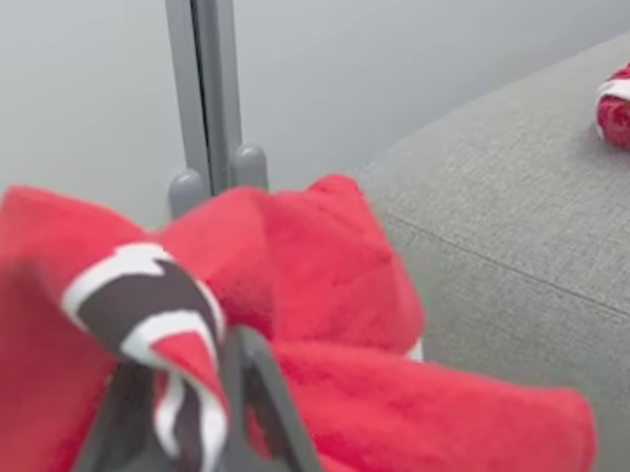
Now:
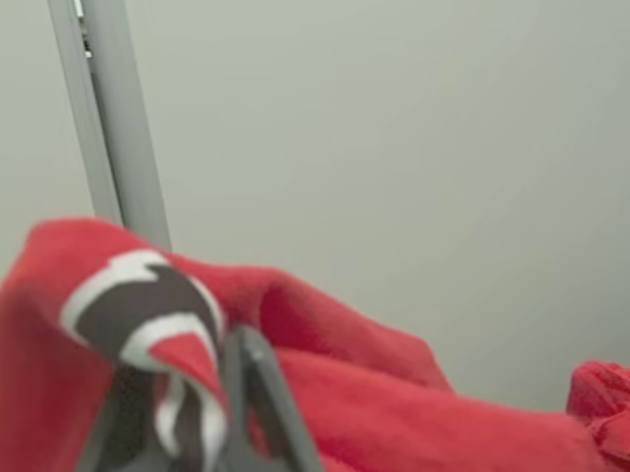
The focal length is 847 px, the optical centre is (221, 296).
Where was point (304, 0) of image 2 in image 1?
out of view
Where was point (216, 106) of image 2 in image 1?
out of view
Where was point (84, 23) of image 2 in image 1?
out of view
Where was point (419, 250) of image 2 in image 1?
out of view
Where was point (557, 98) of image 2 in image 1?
out of view
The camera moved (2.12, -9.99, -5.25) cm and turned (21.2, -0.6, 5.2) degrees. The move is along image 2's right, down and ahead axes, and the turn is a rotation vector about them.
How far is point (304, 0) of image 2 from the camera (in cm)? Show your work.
In image 1: out of view, so can't triangulate
Depth by eye ≈ 90.5 cm
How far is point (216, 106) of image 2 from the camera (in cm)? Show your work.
In image 1: out of view, so can't triangulate
Depth by eye ≈ 83.7 cm
